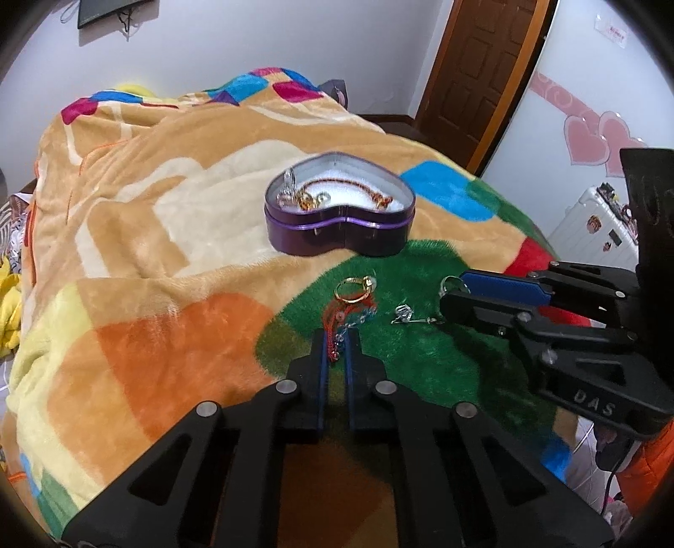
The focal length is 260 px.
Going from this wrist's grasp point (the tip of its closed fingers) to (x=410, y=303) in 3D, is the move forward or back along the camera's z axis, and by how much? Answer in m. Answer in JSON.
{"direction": "forward", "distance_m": 0.022}

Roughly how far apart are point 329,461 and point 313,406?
3.6 cm

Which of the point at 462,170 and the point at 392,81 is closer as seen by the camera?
the point at 462,170

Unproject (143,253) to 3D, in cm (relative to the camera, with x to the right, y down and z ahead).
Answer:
(-14.0, -1.3, 14.8)

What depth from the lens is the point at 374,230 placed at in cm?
15.6

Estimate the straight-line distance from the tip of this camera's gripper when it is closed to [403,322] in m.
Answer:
0.041

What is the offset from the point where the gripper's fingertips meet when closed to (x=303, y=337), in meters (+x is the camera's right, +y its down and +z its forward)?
(-0.017, -0.001, 0.002)

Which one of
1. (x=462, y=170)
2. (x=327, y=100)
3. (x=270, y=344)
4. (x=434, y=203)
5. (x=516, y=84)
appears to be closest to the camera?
(x=270, y=344)

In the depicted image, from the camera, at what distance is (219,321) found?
130 millimetres

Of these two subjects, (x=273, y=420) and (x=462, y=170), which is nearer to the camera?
(x=273, y=420)

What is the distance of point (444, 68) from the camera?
1388 millimetres

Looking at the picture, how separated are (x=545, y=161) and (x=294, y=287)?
1160mm

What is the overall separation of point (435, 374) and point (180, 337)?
138 millimetres

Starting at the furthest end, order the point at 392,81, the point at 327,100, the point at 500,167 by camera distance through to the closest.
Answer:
the point at 392,81, the point at 500,167, the point at 327,100

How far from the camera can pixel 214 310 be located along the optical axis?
134 millimetres

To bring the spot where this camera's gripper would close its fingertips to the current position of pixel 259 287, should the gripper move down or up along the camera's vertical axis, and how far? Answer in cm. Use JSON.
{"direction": "up", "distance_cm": 2.5}

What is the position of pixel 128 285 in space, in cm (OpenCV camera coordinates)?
(-11.9, 0.8, 11.2)

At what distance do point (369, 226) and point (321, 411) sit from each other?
4.34 inches

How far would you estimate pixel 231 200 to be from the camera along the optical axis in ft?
0.635

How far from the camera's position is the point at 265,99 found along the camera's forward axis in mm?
534

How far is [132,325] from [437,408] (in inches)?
5.64

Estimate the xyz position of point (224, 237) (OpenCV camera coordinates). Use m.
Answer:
(-0.080, -0.024, 0.170)

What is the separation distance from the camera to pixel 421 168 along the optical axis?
25.9cm

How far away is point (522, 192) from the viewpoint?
35.28 inches

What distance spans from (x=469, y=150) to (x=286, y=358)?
1.989 meters

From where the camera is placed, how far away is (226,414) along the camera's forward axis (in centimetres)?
6.9

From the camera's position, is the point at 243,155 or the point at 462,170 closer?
the point at 243,155
